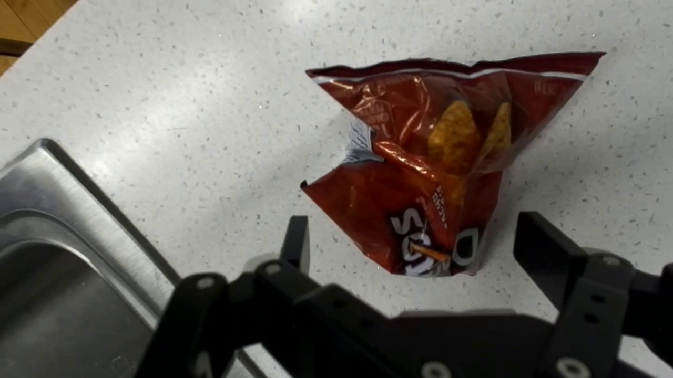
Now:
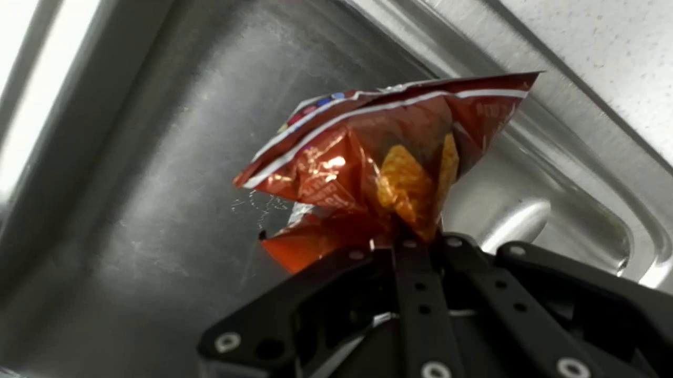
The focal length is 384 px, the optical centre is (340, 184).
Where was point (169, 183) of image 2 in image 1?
[51, 328]
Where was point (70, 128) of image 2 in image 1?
out of view
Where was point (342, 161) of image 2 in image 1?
moved
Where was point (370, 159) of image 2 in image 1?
moved
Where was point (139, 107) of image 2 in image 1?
[47, 271]
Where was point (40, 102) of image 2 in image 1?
out of view
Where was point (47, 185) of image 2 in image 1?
out of view
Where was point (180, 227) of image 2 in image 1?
[49, 362]
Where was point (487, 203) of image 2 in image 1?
out of view
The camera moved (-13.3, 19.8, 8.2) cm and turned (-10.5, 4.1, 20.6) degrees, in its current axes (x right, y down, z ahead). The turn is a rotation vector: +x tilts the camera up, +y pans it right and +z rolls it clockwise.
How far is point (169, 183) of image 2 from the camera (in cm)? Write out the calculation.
Same point in image 1: (51, 328)
Lens distortion: small
With the camera's turn undone = (51, 328) rotated by (10.5, -4.1, -20.6) degrees = (87, 352)
Parallax in y = 352 - 183 = 169 px
Pixels from centre = 352 - 184 = 168 px
Depth = (focal length * move down - pixels from centre * move ahead) / parallax = (384 * 19.8 - 168 * 8.2) / 169 = (7603.2 - 1377.6) / 169 = 6225.6 / 169 = 36.8 cm
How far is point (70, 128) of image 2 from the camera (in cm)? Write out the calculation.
Same point in image 1: out of view, so can't triangulate
Estimated depth ≈ 24.5 cm
